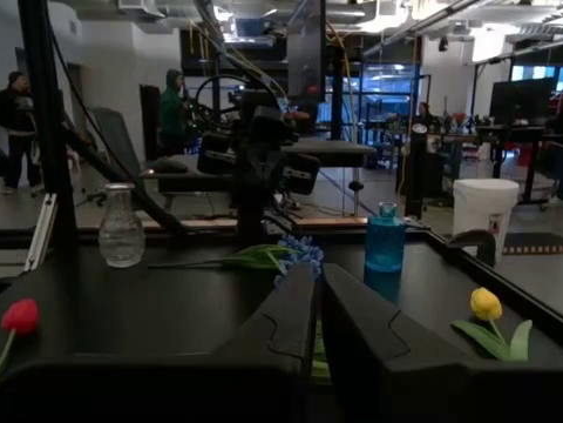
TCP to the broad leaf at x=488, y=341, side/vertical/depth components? 8.6 inches right, then 8.8 inches down, then 9.7 inches forward.
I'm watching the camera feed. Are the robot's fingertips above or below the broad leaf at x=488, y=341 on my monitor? Above.
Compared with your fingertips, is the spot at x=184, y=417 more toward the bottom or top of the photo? Bottom.
